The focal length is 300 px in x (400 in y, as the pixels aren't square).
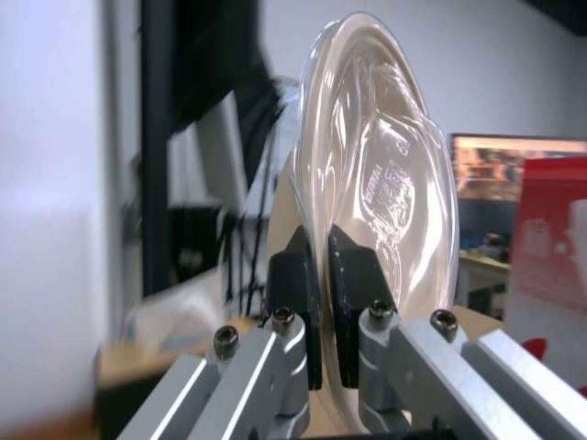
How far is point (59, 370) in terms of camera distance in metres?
0.39

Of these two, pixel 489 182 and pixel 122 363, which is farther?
pixel 489 182

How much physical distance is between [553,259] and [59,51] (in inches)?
26.98

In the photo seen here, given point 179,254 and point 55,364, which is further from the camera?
point 179,254

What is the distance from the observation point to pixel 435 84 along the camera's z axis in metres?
3.34

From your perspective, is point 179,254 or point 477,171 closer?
point 477,171

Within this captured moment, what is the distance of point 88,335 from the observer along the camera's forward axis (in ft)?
1.32

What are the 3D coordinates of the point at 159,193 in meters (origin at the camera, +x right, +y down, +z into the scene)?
(-0.268, -0.044, 0.595)

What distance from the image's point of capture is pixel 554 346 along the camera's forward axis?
39.4 cm

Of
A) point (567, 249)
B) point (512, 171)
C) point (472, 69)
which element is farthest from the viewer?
point (472, 69)

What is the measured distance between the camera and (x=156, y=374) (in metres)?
0.38

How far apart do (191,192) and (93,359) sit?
2167mm

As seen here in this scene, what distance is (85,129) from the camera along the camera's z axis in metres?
0.41

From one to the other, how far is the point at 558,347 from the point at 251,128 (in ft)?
3.23

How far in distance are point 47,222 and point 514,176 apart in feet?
5.63

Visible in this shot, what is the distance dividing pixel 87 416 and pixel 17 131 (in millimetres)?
298

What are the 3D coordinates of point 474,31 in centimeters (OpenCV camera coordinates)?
(212.0, -167.1, 343.7)

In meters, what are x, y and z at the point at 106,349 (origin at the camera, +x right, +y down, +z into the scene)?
(-0.258, 0.132, 0.408)

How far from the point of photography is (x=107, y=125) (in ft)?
1.56

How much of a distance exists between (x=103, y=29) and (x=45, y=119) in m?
0.14

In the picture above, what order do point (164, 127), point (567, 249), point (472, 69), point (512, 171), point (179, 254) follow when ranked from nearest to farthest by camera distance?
point (567, 249), point (164, 127), point (512, 171), point (179, 254), point (472, 69)

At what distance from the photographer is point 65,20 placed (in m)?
0.39

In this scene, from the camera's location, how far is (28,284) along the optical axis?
35.9 cm
